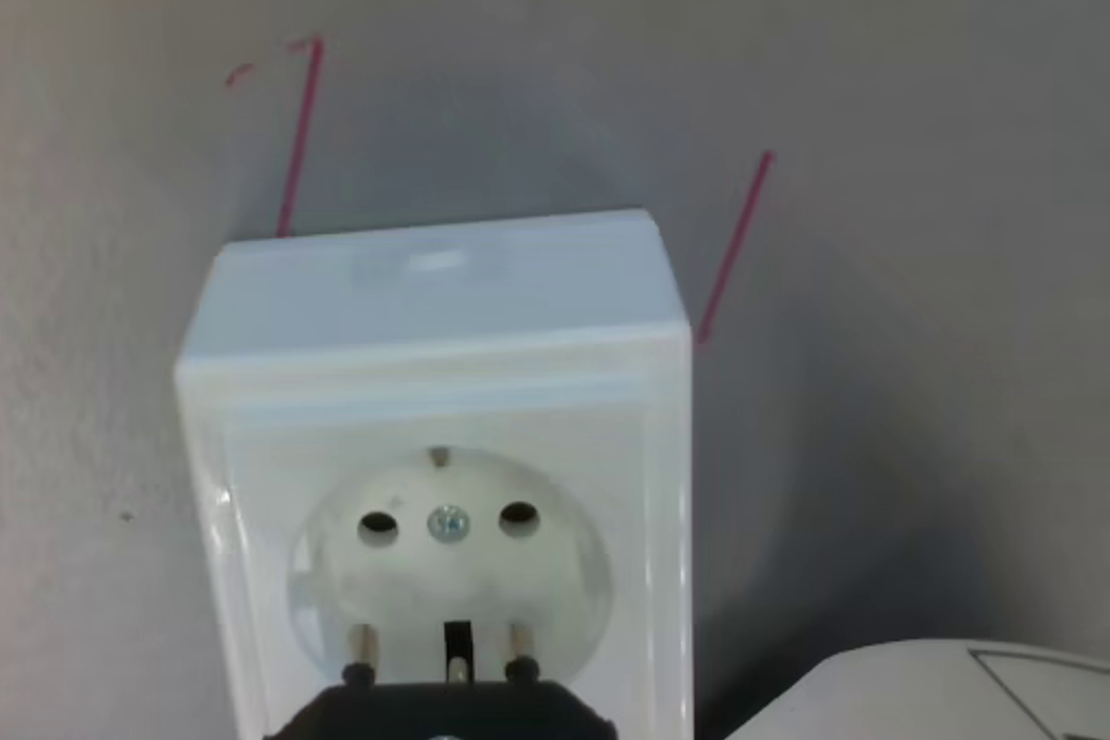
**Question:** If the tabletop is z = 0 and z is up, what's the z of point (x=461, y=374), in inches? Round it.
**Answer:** 2 inches

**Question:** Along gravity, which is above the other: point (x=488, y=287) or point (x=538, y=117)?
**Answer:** point (x=488, y=287)

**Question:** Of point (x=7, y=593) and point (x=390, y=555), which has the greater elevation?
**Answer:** point (x=390, y=555)

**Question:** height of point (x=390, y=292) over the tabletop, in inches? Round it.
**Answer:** 1 inch

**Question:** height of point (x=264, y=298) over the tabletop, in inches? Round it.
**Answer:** 1 inch

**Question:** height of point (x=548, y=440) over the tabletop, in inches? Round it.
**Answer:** 2 inches

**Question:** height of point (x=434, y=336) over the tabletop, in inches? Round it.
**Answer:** 2 inches

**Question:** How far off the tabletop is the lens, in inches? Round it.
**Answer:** 8 inches

